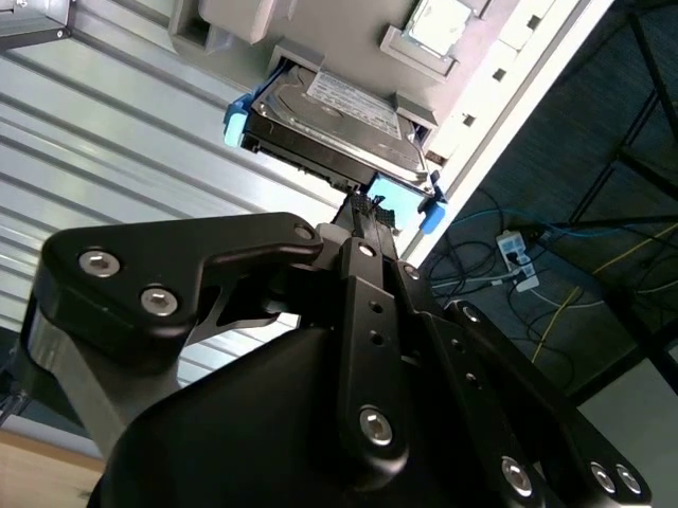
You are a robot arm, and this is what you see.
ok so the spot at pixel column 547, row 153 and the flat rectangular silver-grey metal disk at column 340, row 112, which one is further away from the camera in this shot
The farther one is the spot at pixel column 547, row 153.
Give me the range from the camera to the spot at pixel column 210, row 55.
Its depth is about 31.8 centimeters.
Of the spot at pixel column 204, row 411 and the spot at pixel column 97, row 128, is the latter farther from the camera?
yes
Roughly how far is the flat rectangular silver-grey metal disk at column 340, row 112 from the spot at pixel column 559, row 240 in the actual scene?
My estimate is 125.1 centimeters.
